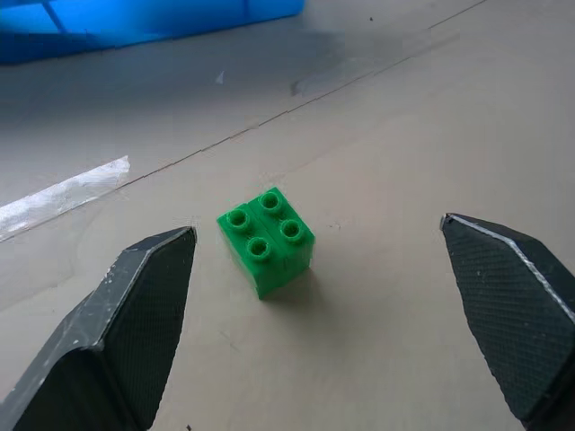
1. depth of the spot at <269, 298>
a: 6.7 in b: 25.8 in c: 50.9 in d: 13.1 in
a
2. The spot at <314, 130> and the spot at <176, 336>: which one is nearer to the camera?
a: the spot at <314, 130> b: the spot at <176, 336>
b
3. What distance separates the spot at <176, 336> from the spot at <71, 286>?
a: 4.6 in b: 2.1 in
a
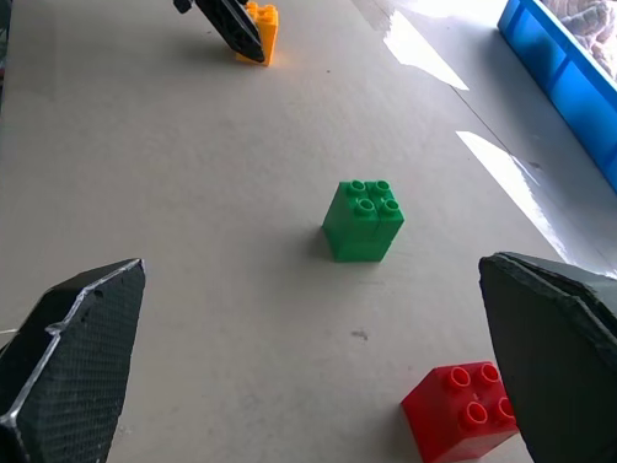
4. depth of the spot at <440, 128>
a: 50.4 in b: 16.4 in c: 9.3 in d: 28.7 in
b
5. The spot at <577, 162> and the spot at <187, 165>: which one is nearer to the camera?
a: the spot at <577, 162> b: the spot at <187, 165>
b
6. What distance separates the spot at <577, 162> from the spot at <43, 159>?
a: 75.2 in b: 159.6 in c: 35.4 in d: 16.7 in
d
